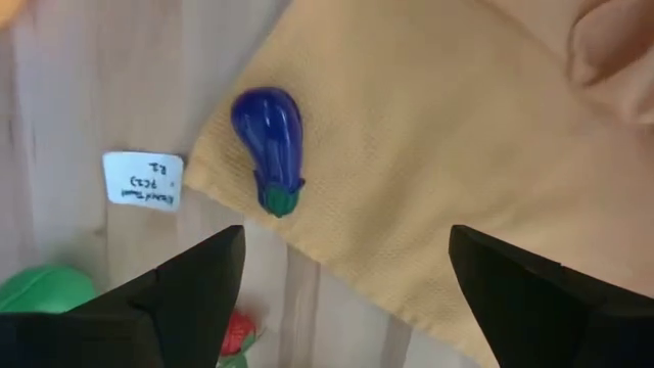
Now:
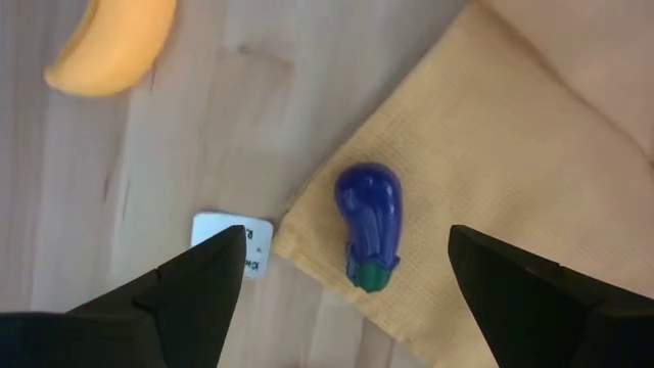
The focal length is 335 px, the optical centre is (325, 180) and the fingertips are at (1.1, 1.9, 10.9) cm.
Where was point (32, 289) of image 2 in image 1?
out of view
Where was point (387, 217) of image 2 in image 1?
[285, 140]
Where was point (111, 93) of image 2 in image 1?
out of view
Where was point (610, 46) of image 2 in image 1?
out of view
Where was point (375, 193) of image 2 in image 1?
[271, 117]
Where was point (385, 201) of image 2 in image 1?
[281, 125]
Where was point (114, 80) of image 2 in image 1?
out of view
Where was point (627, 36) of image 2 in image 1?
out of view
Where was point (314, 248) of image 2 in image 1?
[224, 179]
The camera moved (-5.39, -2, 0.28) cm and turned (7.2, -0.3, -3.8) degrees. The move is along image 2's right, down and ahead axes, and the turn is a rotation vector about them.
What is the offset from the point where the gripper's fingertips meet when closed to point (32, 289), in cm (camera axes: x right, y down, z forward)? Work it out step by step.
Match in image 1: out of view, so can't triangulate
Estimated depth ≈ 20.4 cm
Right of the camera ≈ -18.2 cm
Down from the camera ≈ 6.8 cm
Offset = (right, down, depth) - fingertips = (-18.2, 6.8, 20.4) - (1.1, 1.9, 10.9) = (-19.3, 4.9, 9.5) cm
Would closing now pinch that exact spot? no
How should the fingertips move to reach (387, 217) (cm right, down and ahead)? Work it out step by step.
Match in image 1: (285, 140)
Lens distortion: small
Without the rotation = (285, 140) rotated by (-7.2, 0.3, 3.8) degrees = (288, 180)
Shift in x = 288 - 387 = -99 px
Pixels from centre = 288 - 325 = -37 px
Depth = (focal length * move right - pixels from centre * move ahead) / shift = (335 * (-5.39) - (-37) * 0.28) / (-99) = (-1805.65 - (-10.36)) / (-99) = -1795.29 / (-99) = 18.1 cm
Right of the camera = (x - centre x) * depth / focal length = (387 - 325) * 18.1 / 335 = 3.3 cm
Down from the camera = (y - centre y) * depth / focal length = (217 - 180) * 18.1 / 335 = 2.0 cm
Offset = (right, down, depth) - fingertips = (3.3, 2.0, 18.1) - (1.1, 1.9, 10.9) = (2.2, 0.1, 7.2) cm
Would closing now pinch that exact spot? no
